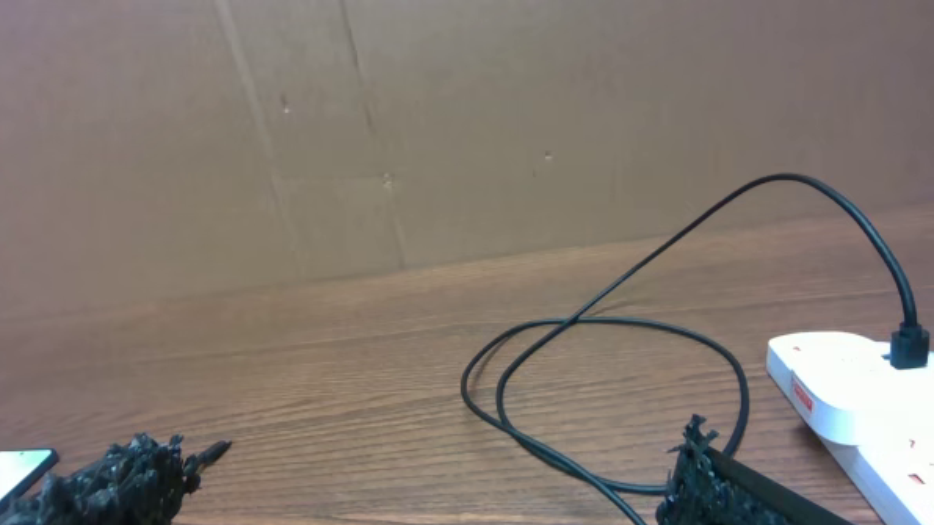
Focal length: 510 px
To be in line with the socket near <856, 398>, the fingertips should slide 8.6 inches to the right.
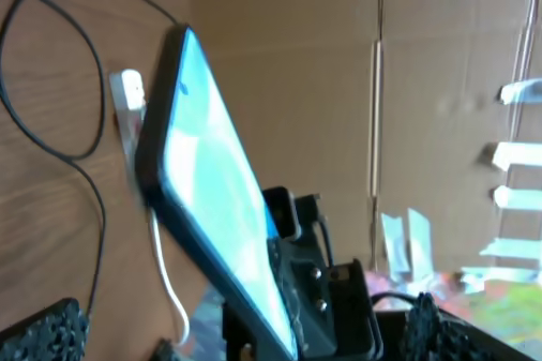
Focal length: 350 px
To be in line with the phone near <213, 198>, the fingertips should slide 0.4 inches to the left.
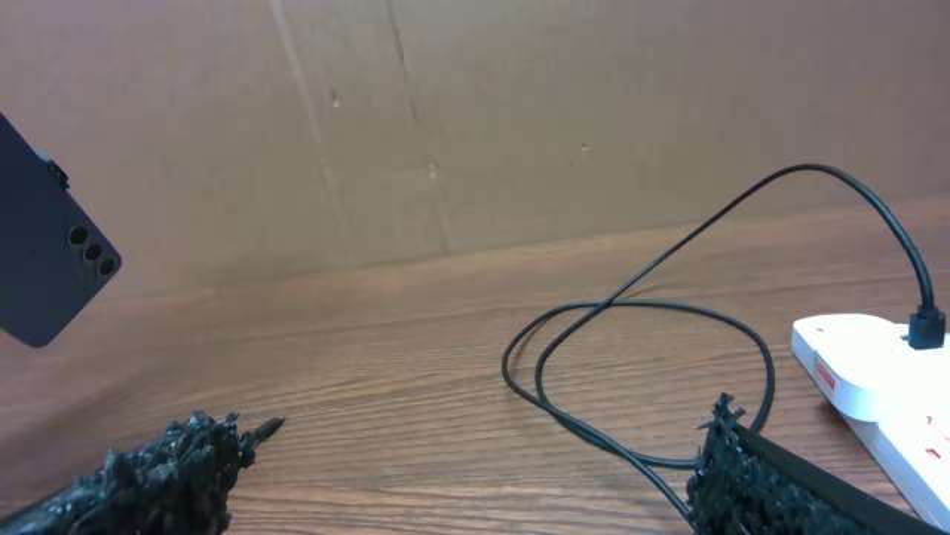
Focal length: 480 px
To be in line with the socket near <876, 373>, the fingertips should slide 8.6 inches to the right.
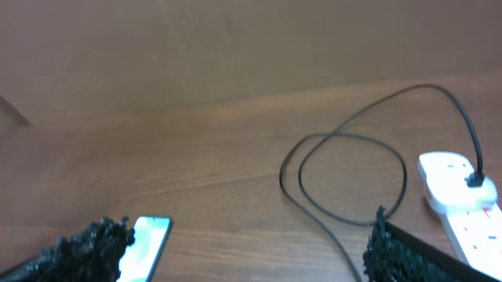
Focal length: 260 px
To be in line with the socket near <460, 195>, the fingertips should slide 10.3 inches to the right.
